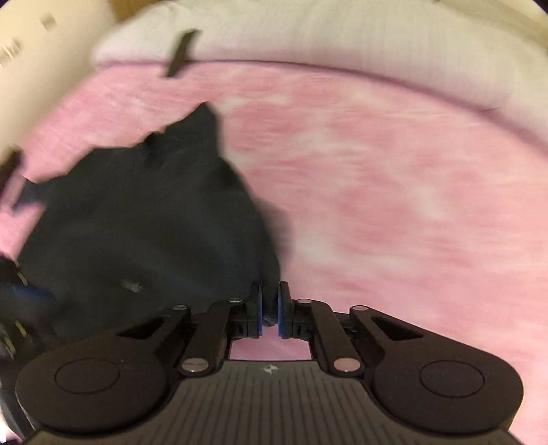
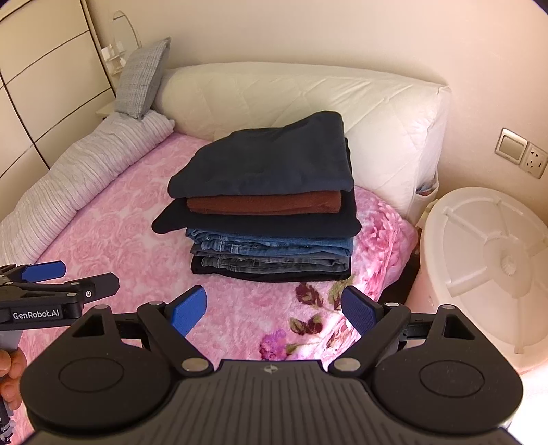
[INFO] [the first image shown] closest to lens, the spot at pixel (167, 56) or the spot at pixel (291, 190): the spot at pixel (291, 190)
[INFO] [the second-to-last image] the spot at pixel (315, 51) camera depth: 42.1 cm
